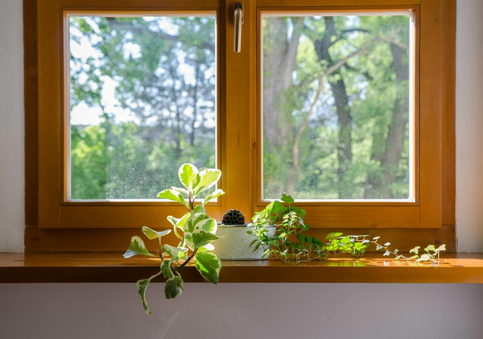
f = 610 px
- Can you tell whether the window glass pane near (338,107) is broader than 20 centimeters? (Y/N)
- Y
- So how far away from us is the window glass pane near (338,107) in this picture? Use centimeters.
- Its depth is about 165.6 centimeters.
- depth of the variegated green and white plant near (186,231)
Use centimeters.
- Its depth is about 140.1 centimeters.
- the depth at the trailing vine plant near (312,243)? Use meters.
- 1.510 meters from the camera.
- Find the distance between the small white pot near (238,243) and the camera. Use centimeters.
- About 149.5 centimeters from the camera.
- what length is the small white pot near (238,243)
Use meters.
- That's around 0.152 meters.
